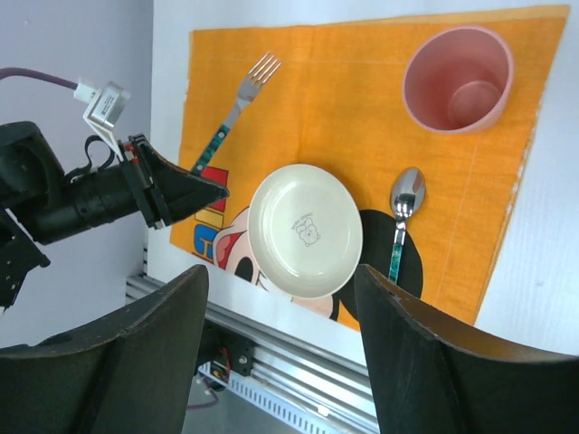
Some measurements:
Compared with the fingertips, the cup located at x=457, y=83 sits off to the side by 19.3 centimetres to the right.
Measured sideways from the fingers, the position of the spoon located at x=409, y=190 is 15.5 centimetres to the right.
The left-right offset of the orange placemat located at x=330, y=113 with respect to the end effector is 6.3 centimetres to the right.
